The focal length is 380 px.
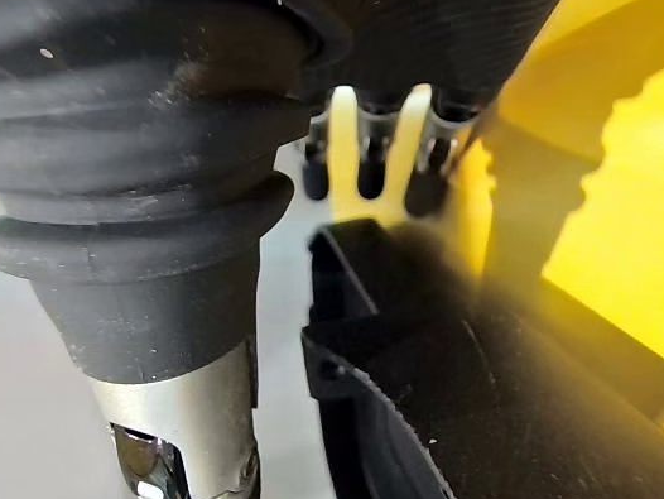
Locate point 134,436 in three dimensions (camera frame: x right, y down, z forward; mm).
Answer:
(-37, 35, 71)

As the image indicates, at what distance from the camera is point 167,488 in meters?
0.077

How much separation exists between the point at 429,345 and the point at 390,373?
16 mm

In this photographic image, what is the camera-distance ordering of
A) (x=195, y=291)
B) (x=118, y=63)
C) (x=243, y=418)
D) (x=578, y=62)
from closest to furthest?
(x=118, y=63) < (x=195, y=291) < (x=243, y=418) < (x=578, y=62)

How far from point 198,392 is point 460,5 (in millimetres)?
89

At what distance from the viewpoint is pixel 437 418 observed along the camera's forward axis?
0.087 metres

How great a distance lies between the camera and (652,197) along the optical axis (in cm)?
10.9

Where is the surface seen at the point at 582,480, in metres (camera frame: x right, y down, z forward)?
(0.047, 0.044, 0.073)

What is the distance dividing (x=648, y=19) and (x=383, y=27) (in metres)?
0.078

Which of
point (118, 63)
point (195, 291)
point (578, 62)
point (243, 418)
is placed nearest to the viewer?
point (118, 63)

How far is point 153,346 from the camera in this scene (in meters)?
0.062

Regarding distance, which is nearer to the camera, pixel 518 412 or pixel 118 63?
pixel 118 63

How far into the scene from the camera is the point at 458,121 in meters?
0.135

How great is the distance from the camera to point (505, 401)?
0.090m

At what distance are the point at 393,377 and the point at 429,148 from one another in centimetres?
9.9

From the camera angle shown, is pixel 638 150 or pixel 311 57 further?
pixel 638 150

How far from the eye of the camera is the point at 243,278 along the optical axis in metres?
0.066

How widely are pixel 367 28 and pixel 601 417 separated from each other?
0.314 feet

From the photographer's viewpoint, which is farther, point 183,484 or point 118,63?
point 183,484

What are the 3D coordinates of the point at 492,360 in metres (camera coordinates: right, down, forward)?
(0.042, 0.029, 0.100)

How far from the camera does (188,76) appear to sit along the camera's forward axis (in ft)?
0.143

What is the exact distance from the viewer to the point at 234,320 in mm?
70

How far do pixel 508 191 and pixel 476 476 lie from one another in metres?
0.110
